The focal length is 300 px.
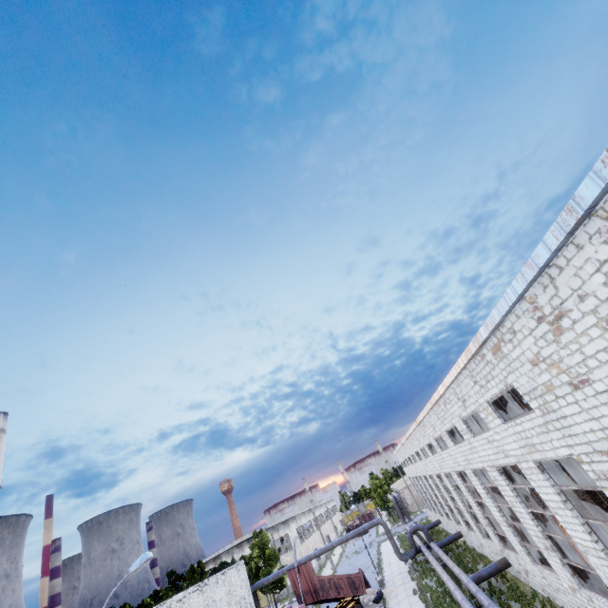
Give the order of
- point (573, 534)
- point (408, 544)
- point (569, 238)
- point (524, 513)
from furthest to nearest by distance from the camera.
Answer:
point (408, 544)
point (524, 513)
point (573, 534)
point (569, 238)

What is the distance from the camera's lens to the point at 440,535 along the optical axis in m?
38.8

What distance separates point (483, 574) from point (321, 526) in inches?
2633

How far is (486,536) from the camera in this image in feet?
82.1

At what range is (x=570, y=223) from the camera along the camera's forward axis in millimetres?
5965

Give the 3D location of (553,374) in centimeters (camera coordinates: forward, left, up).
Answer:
(870, -713, -202)

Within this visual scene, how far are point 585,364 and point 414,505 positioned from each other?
76.0 m

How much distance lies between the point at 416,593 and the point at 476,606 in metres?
8.59

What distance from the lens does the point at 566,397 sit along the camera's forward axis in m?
8.62

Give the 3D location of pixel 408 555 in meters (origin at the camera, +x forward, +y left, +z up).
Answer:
(33.25, -11.48, -27.48)

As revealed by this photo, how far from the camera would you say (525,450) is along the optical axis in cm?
1205

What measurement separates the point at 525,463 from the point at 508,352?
5.87 metres

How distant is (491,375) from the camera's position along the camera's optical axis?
11.9m

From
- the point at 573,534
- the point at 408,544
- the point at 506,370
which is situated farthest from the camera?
the point at 408,544

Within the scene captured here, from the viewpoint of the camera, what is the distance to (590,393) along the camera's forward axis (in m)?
7.77

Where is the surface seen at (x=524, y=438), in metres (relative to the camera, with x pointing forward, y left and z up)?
(11.70, -8.50, -5.17)

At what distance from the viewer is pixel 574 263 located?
259 inches

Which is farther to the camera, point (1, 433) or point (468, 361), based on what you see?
point (1, 433)

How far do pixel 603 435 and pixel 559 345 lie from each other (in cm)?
264

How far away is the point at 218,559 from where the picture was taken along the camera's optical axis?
54.4 metres

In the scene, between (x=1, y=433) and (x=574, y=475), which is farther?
(x=1, y=433)

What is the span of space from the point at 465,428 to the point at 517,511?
14.2ft

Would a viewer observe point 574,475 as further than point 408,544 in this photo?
No
